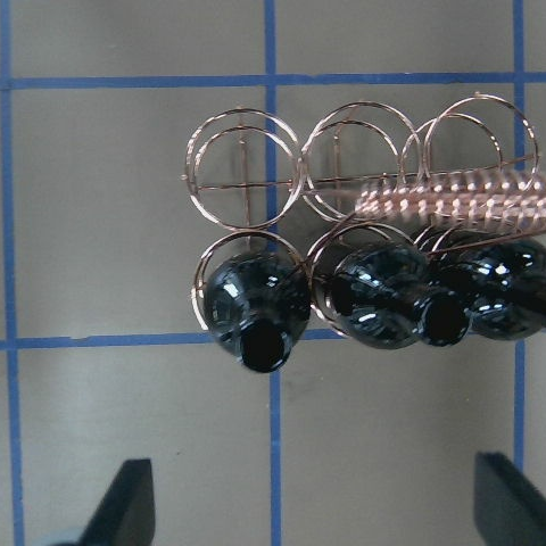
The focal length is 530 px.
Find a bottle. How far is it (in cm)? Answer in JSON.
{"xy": [512, 283], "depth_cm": 31.4}
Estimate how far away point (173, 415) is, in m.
0.496
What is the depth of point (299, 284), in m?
0.333
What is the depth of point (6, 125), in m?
0.475
